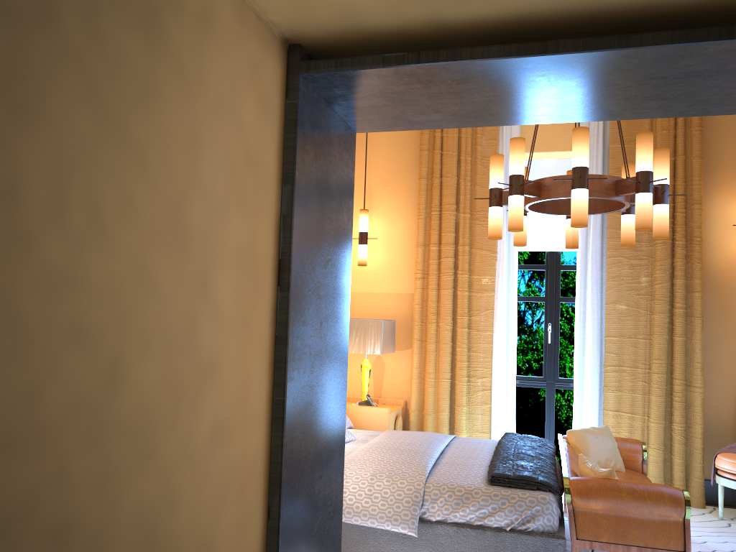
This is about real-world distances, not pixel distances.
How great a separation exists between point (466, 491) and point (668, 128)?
3677 millimetres

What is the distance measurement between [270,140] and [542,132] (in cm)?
458

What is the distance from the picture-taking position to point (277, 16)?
1.69m

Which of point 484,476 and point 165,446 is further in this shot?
point 484,476

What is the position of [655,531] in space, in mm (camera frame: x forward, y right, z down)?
(3285, 1484, 1248)

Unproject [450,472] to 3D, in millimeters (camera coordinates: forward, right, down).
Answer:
(3700, 478, 1063)

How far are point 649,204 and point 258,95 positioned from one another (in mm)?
2506

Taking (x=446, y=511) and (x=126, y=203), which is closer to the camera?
(x=126, y=203)

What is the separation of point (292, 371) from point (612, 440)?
11.4ft

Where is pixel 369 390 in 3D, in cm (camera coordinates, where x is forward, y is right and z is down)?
(611, 1, 97)

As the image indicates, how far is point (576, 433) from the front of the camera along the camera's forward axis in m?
4.58

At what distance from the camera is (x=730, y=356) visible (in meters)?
5.30

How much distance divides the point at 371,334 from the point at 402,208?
1398 mm

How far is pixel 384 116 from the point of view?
2.20m

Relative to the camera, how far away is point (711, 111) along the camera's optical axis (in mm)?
2038

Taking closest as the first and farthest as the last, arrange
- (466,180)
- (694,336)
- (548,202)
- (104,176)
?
(104,176) → (548,202) → (694,336) → (466,180)

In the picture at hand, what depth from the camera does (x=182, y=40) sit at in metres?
1.33

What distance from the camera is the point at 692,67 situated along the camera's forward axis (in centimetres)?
171

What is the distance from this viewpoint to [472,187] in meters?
5.81

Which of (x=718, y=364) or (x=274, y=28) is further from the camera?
(x=718, y=364)

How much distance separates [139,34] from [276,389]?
989 mm

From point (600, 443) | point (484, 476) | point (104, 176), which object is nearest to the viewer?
point (104, 176)

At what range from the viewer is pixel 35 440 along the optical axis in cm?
96
